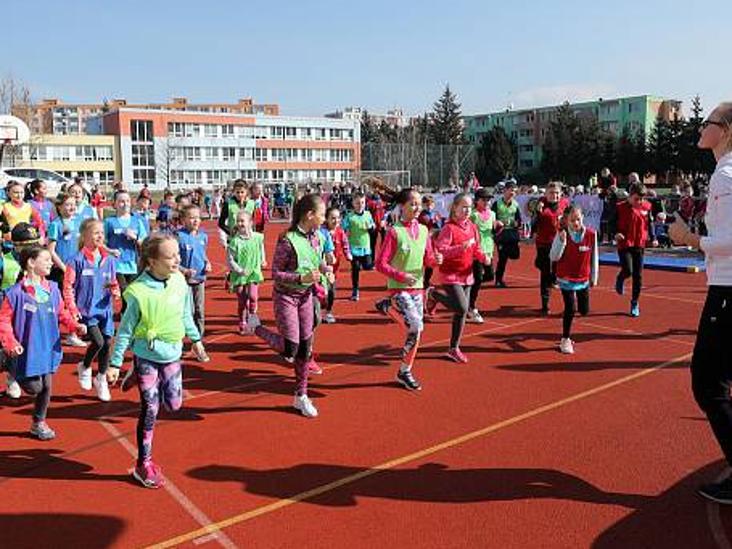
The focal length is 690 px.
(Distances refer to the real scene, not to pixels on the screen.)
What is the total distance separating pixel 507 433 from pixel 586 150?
66.5m

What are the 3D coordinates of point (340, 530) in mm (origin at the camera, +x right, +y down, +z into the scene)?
(-153, 1559, 4257)

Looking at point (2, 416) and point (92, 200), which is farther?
point (92, 200)

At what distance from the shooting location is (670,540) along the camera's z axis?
157 inches

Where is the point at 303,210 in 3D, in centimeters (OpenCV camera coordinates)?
(-59, -61, 660)

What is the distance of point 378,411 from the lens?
6.52 m

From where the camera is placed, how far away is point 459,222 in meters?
7.85

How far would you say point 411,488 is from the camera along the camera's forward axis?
4.82 m

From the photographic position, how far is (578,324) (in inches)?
398

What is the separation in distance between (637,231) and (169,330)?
7886 millimetres

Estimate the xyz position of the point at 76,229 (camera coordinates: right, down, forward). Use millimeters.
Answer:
(-3836, -600, 9304)

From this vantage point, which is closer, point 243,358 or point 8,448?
point 8,448

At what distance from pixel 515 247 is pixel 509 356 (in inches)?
229

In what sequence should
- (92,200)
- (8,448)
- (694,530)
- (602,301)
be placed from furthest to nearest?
1. (92,200)
2. (602,301)
3. (8,448)
4. (694,530)

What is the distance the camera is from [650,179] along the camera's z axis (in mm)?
66693

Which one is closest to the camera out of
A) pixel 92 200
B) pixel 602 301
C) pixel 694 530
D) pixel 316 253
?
pixel 694 530

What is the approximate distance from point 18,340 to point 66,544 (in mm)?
2196

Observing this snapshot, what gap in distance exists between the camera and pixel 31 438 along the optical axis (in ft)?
19.6

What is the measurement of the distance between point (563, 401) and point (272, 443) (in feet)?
9.24

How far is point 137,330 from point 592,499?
10.8ft

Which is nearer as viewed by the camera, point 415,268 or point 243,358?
point 415,268

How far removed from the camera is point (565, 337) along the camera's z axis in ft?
28.0

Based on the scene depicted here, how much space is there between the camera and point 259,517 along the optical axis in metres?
4.45
